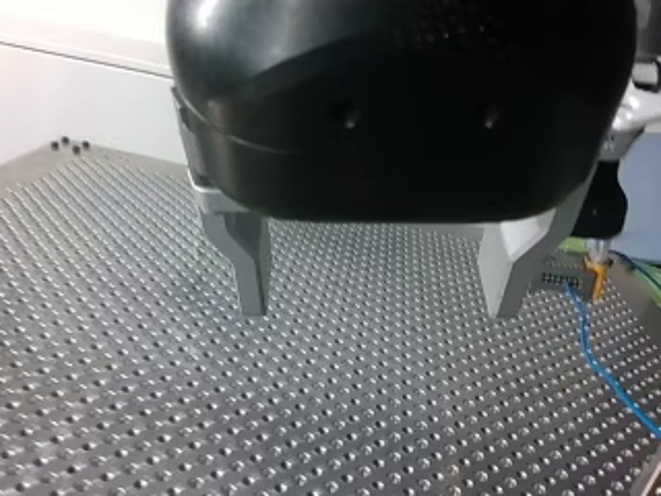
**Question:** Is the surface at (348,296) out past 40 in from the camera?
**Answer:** no

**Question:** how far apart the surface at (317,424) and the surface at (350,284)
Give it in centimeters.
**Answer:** About 23.1 cm apart.

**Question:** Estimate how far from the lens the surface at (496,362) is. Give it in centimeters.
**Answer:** Somewhere near 56.2 cm.

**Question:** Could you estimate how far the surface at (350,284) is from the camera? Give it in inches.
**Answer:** It's 25.6 in away.

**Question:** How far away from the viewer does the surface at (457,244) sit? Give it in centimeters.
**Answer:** The camera is 81.2 cm from the surface at (457,244).

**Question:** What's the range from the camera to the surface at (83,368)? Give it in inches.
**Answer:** The surface at (83,368) sits about 17.7 in away.

